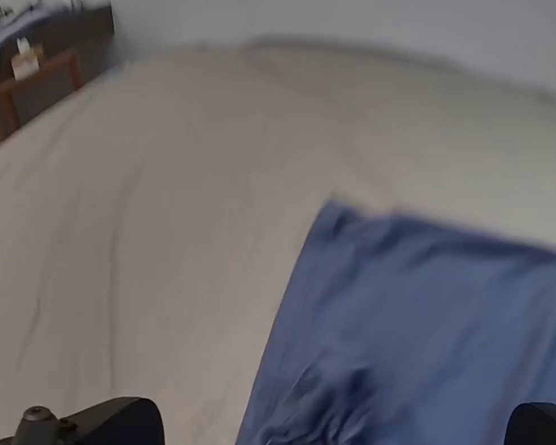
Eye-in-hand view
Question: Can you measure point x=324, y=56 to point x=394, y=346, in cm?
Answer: ~92.2cm

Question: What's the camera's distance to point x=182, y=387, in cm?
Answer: The camera is 21.3cm from point x=182, y=387.

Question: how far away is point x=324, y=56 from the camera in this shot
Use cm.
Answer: Close to 91.2cm.

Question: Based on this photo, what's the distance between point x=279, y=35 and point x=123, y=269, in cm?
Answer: Straight line: 104.2cm.

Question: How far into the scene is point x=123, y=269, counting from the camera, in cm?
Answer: Around 30.3cm.

